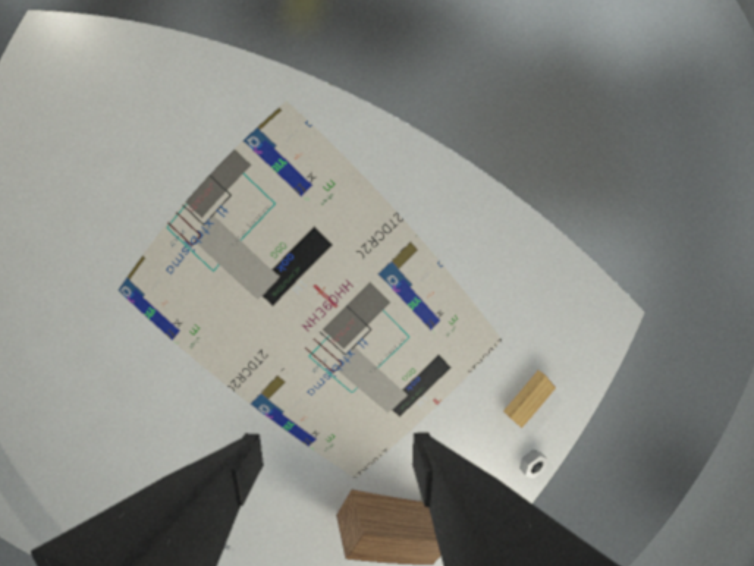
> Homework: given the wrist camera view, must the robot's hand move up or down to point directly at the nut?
down
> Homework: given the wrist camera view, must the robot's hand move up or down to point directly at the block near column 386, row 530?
down
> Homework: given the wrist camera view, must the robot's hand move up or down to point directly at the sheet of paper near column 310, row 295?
up
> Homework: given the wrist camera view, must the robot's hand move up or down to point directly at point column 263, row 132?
up
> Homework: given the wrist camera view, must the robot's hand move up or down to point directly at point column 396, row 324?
up
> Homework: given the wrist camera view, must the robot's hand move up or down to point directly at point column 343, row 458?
down
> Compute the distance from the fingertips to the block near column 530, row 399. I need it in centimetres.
29.2 cm
